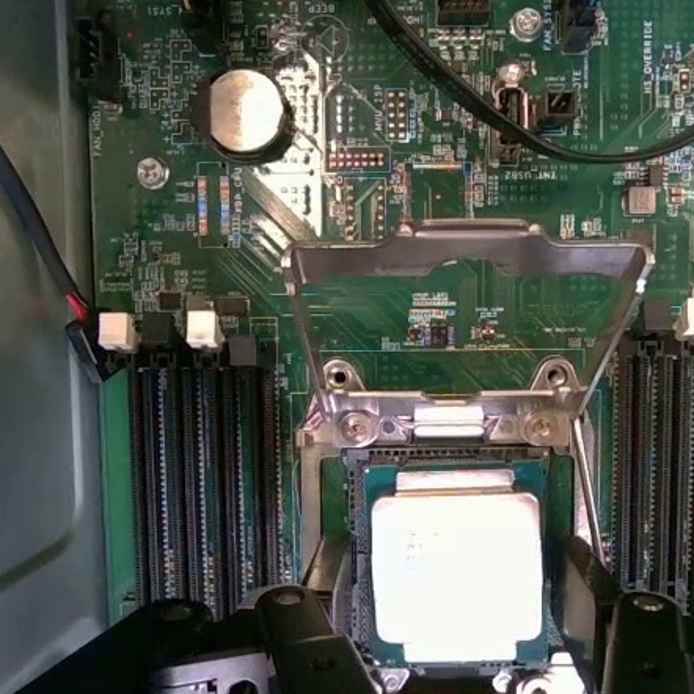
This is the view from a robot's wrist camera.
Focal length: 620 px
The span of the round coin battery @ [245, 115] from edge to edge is 2.4 cm.
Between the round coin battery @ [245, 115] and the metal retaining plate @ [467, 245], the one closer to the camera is the metal retaining plate.
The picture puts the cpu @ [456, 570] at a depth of 14.5 cm.
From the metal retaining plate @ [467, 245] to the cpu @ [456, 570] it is 8.1 cm.
